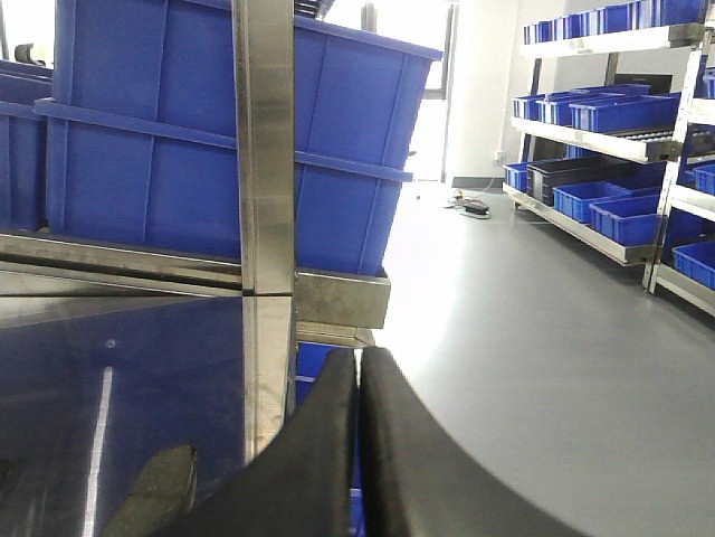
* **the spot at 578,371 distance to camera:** 267.9 centimetres.
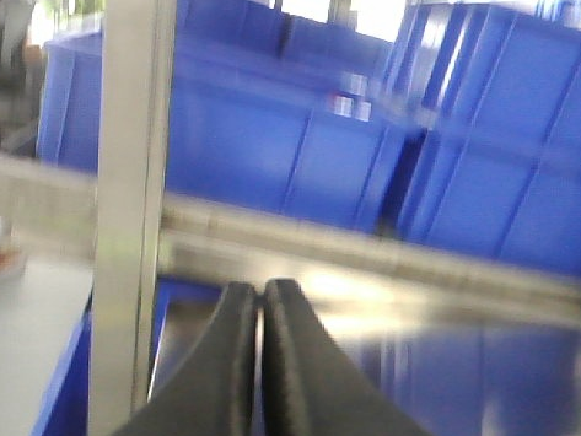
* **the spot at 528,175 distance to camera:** 72.5 centimetres.
